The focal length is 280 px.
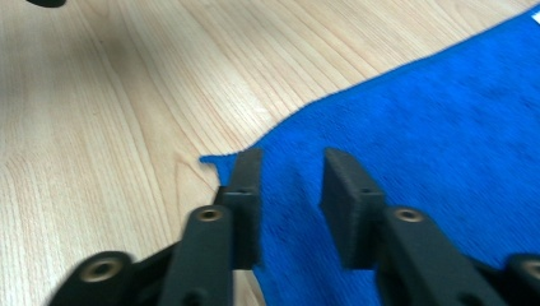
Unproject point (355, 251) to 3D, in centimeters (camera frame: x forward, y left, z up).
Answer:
(7.4, -2.3, -2.7)

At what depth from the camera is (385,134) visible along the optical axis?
0.148m

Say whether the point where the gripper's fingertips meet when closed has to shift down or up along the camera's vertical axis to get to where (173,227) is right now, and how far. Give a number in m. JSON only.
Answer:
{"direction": "down", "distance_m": 0.027}

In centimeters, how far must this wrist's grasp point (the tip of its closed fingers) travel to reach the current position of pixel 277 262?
4.0

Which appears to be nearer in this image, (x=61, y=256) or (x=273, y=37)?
(x=61, y=256)

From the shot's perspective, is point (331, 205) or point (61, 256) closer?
point (331, 205)

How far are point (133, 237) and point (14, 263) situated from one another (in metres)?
0.050

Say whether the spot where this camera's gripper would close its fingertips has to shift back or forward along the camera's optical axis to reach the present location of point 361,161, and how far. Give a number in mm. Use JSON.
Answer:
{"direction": "forward", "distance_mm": 28}

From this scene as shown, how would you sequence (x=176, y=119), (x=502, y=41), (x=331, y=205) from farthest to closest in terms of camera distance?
(x=502, y=41), (x=176, y=119), (x=331, y=205)

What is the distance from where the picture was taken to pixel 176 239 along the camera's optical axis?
0.123 metres

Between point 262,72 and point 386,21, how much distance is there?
10.3 cm

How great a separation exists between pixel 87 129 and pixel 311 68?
137mm

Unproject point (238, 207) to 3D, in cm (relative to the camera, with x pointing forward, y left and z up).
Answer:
(7.3, 0.8, -1.4)

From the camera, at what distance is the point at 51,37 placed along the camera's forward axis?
19.5 centimetres

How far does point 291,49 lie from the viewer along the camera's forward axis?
18.6 centimetres

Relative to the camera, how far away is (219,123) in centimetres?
15.5

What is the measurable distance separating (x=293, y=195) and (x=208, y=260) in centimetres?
8.1

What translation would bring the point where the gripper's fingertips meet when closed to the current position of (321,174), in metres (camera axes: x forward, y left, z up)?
(0.025, -0.017, -0.004)

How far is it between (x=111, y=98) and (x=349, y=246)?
0.158m

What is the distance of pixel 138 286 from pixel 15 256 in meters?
0.106

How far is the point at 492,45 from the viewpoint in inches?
7.19

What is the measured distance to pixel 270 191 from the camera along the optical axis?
13.2cm

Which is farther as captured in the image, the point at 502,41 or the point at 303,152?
the point at 502,41

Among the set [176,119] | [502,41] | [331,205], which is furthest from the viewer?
[502,41]

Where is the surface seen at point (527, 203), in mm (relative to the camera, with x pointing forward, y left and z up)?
(128, -120, -24)

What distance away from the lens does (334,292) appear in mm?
110

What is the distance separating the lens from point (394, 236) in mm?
62
